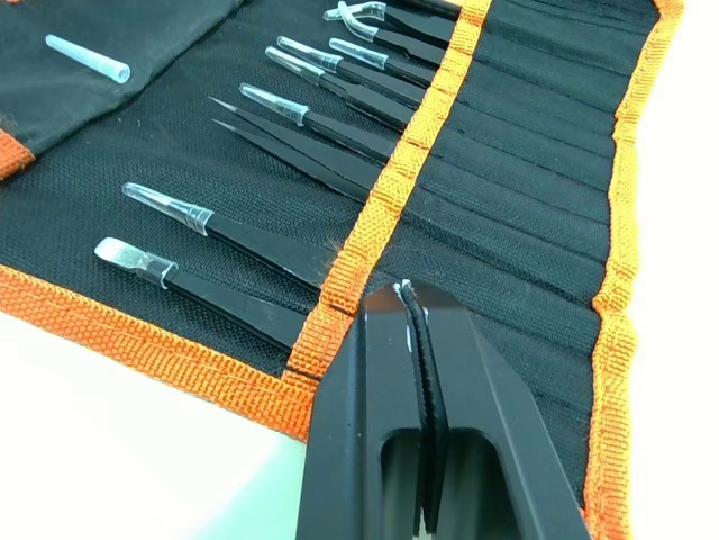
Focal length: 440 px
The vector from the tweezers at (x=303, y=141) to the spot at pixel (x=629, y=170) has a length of 10.1 centimeters.
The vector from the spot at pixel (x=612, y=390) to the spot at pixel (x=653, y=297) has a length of 3.1 centimeters.
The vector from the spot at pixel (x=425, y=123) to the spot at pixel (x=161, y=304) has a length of 9.3 centimeters.
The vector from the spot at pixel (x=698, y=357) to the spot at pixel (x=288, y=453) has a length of 9.9 centimeters.
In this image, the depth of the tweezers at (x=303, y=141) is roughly 13.2 centimeters.
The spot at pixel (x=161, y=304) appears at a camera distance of 10.1 centimeters.
